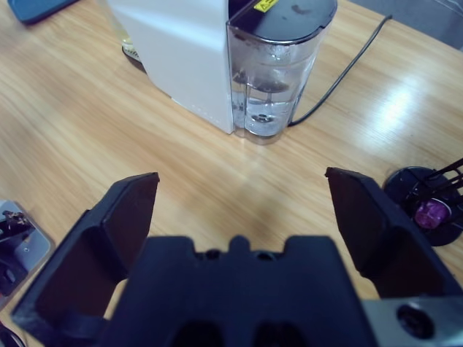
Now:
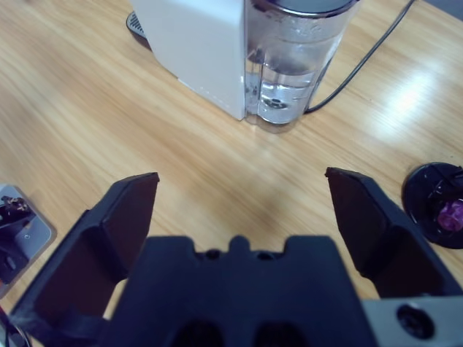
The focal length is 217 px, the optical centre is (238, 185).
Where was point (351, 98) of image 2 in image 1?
[331, 111]
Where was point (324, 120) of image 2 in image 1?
[307, 132]
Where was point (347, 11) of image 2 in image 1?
[315, 37]
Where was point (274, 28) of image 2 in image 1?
[253, 54]
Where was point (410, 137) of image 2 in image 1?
[386, 144]
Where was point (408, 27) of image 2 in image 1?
[381, 45]
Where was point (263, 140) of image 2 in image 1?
[252, 151]
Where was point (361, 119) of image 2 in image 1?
[340, 130]
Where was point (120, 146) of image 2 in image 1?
[116, 161]
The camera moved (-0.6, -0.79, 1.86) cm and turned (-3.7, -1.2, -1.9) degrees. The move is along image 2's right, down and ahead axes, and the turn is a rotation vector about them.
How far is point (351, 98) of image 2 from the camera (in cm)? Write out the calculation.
In image 1: (331, 111)
Lens distortion: small
With the camera's turn undone = (331, 111) rotated by (3.7, 1.2, 1.9) degrees = (342, 98)
Disparity in x = 342 - 351 = -9 px, too small to triangulate
Estimated depth ≈ 32.5 cm
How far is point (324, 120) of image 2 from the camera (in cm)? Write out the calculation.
In image 1: (307, 132)
Lens distortion: small
With the camera's turn undone = (307, 132) rotated by (3.7, 1.2, 1.9) degrees = (315, 119)
Disparity in x = 315 - 324 = -9 px, too small to triangulate
Estimated depth ≈ 31.5 cm
